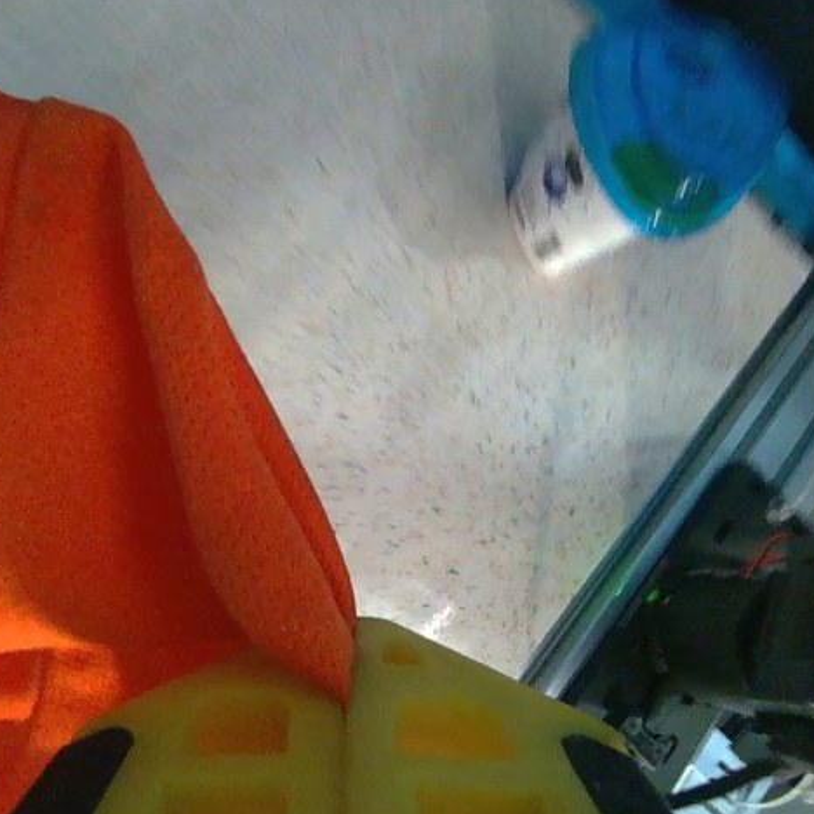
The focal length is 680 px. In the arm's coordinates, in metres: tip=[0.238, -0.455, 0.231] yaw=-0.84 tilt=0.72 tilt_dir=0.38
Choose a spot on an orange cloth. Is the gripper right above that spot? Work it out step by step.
Orange cloth: pixel (51, 507)
Where the gripper would land: (205, 580)
Offset right in the picture ≈ -0.045 m
Offset up in the picture ≈ 0.023 m
Picture right, in the arm's axes = (cos(yaw), sin(yaw)) = (cos(-0.84), sin(-0.84)) = (0.667, -0.745)
Picture up, in the arm's axes = (-sin(yaw), cos(yaw)) = (0.745, 0.667)
Move = offset right × picture right + offset up × picture up = -0.045 × (0.667, -0.745) + 0.023 × (0.745, 0.667) = (-0.013, 0.049) m
Target = tip + move = (0.238, -0.455) + (-0.013, 0.049) = (0.225, -0.406) m
Distance to move = √((-0.013)² + 0.049²) = 0.051 m
Lined up (within 0.02 m)? 0.051 ≥ 0.02, so no
